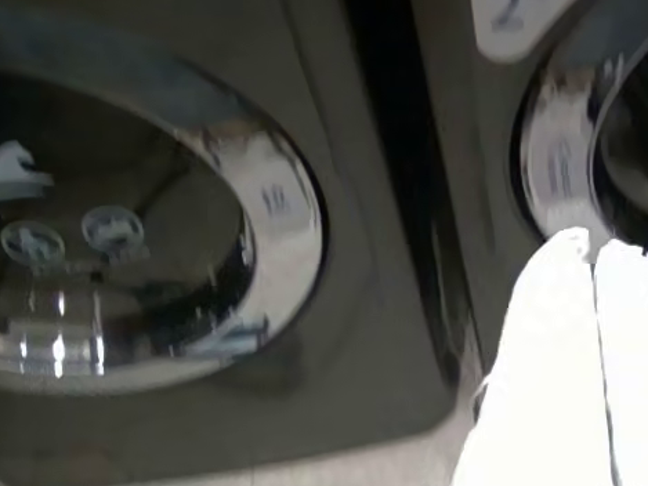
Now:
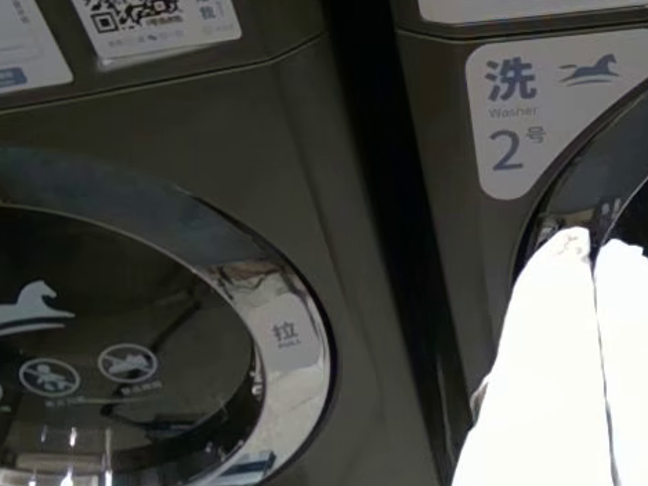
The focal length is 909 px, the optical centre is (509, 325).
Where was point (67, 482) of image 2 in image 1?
[58, 349]
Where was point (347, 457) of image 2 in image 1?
[341, 324]
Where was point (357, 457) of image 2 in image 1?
[351, 324]
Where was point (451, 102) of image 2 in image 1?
out of view
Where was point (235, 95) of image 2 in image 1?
out of view
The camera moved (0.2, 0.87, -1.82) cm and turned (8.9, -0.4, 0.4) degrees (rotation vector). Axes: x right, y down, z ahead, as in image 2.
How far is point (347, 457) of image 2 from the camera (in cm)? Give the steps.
Same point in image 1: (341, 324)
Lens distortion: small
Without the rotation = (341, 324) rotated by (-8.9, 0.4, -0.4) degrees = (346, 467)
Parallax in y = 467 - 457 = 10 px
Pixels from centre = 467 - 325 = 142 px
Depth = (focal length * move down - pixels from centre * move ahead) / parallax = (909 * 0.87 - 142 * (-1.82)) / 10 = (790.83 - (-258.44)) / 10 = 1049.27 / 10 = 104.9 cm
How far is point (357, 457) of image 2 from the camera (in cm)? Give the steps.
Same point in image 1: (351, 324)
Lens distortion: small
Without the rotation = (351, 324) rotated by (-8.9, 0.4, -0.4) degrees = (356, 467)
Parallax in y = 467 - 457 = 10 px
Pixels from centre = 467 - 325 = 142 px
Depth = (focal length * move down - pixels from centre * move ahead) / parallax = (909 * 0.87 - 142 * (-1.82)) / 10 = (790.83 - (-258.44)) / 10 = 1049.27 / 10 = 104.9 cm
